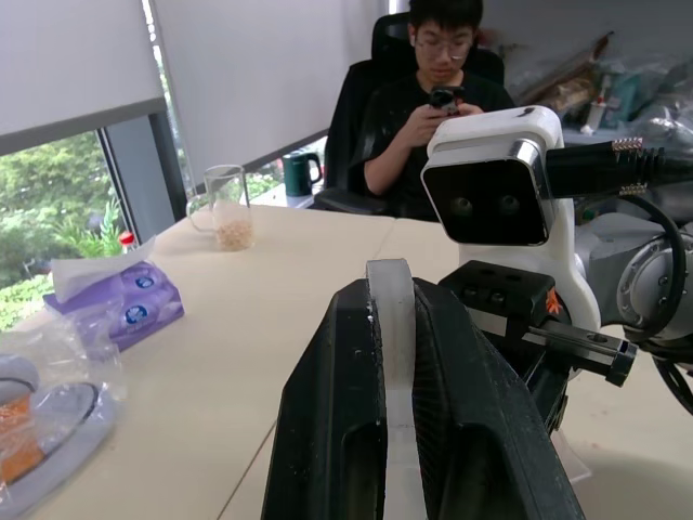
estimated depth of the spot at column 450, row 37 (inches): 40.6
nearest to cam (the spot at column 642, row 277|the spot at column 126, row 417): spot at column 642, row 277
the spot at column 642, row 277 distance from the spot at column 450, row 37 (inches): 38.7
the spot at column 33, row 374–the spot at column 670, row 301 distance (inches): 18.2
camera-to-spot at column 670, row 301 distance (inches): 8.9
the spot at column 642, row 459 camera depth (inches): 13.3
